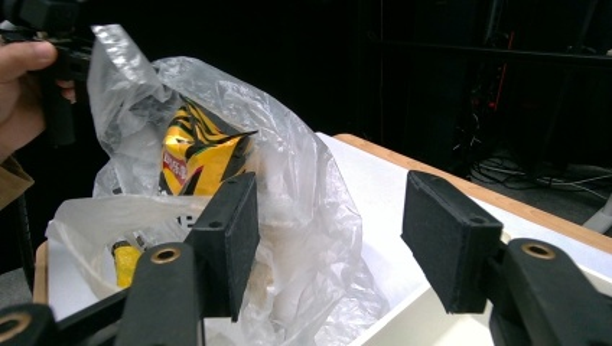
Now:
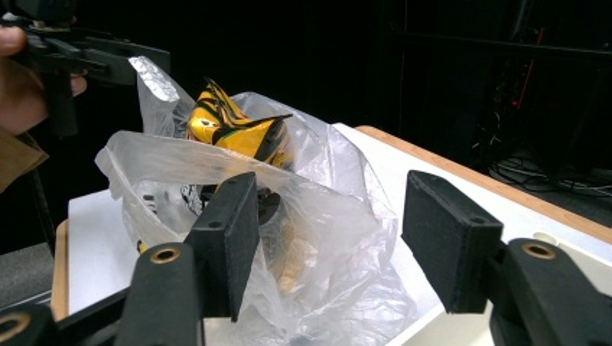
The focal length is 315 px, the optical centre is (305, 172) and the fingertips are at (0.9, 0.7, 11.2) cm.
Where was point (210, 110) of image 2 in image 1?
[184, 127]
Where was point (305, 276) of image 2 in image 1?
[276, 282]
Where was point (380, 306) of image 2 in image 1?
[354, 307]
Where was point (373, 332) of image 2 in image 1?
[347, 337]
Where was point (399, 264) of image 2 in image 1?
[372, 266]
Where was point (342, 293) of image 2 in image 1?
[318, 296]
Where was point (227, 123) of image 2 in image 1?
[201, 139]
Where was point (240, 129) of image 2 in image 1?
[212, 145]
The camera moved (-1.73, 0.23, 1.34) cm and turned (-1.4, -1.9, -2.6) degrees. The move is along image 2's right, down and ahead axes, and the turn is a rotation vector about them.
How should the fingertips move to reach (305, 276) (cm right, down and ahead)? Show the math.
Same point in image 1: (276, 282)
Lens distortion: small
Without the rotation = (276, 282) rotated by (1.4, 1.9, 2.6) degrees = (282, 272)
Shift in x = 282 - 305 = -23 px
Pixels from centre = 282 - 305 = -23 px
Depth = (focal length · move right - pixels from centre · move ahead) / shift = (315 · (-1.73) - (-23) · 1.34) / (-23) = (-544.95 - (-30.82)) / (-23) = -514.13 / (-23) = 22.4 cm
Right of the camera = (x - centre x) · depth / focal length = (305 - 305) · 22.4 / 315 = 0.0 cm
Down from the camera = (y - centre y) · depth / focal length = (276 - 172) · 22.4 / 315 = 7.4 cm
From the fingertips = (right, down, depth) - fingertips = (0.0, 7.4, 22.4) - (0.9, 0.7, 11.2) = (-0.9, 6.7, 11.2) cm
Between the fingers? no
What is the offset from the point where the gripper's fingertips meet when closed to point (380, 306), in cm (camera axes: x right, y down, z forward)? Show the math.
Same point in image 1: (354, 307)
Lens distortion: small
Without the rotation = (354, 307) rotated by (1.4, 1.9, 2.6) degrees = (358, 301)
Shift in x = 358 - 380 = -22 px
Pixels from centre = 358 - 305 = 53 px
Depth = (focal length · move right - pixels from centre · move ahead) / shift = (315 · (-1.73) - 53 · 1.34) / (-22) = (-544.95 - 71.02) / (-22) = -615.97 / (-22) = 28.0 cm
Right of the camera = (x - centre x) · depth / focal length = (380 - 305) · 28.0 / 315 = 6.7 cm
Down from the camera = (y - centre y) · depth / focal length = (306 - 172) · 28.0 / 315 = 11.9 cm
From the fingertips = (right, down, depth) - fingertips = (6.7, 11.9, 28.0) - (0.9, 0.7, 11.2) = (5.8, 11.2, 16.8) cm
Between the fingers? no
